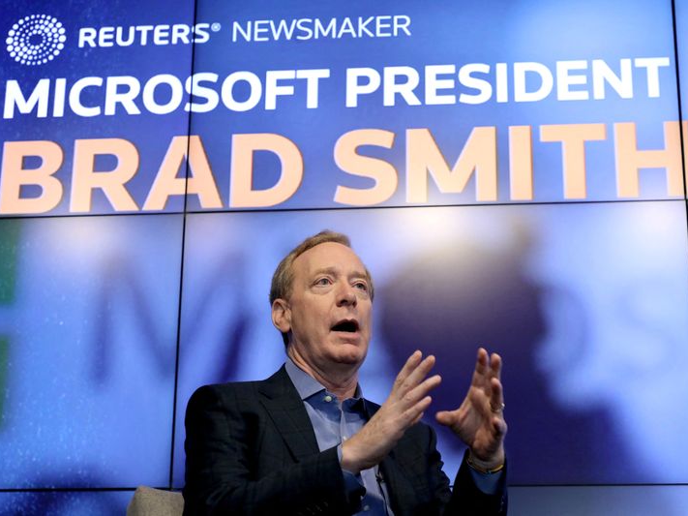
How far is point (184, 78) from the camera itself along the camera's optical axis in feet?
11.8

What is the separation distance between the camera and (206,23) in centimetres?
365

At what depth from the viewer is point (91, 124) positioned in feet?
11.8

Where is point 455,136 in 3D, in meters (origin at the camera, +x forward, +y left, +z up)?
(3.43, -0.37, 0.40)

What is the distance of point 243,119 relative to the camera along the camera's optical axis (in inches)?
139

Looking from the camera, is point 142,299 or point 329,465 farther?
point 142,299

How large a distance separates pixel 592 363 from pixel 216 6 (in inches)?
70.0

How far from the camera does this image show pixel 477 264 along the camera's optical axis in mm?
3314

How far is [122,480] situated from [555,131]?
1770mm

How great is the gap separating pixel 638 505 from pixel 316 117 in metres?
1.60

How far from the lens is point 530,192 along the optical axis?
3340mm

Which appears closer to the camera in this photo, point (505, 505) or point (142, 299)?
point (505, 505)

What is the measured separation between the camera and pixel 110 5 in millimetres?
3731

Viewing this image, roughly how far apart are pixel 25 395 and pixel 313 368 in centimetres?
121

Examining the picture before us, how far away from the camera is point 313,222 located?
3386 mm

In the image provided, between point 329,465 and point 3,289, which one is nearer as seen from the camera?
point 329,465

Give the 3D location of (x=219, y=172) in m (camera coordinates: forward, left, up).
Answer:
(3.46, 0.41, 0.28)

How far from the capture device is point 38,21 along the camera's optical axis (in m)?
3.72

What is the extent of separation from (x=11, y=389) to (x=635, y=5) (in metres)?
2.41

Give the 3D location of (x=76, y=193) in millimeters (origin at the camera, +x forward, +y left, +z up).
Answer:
(3506, 896, 218)

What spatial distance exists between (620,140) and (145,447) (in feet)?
5.90
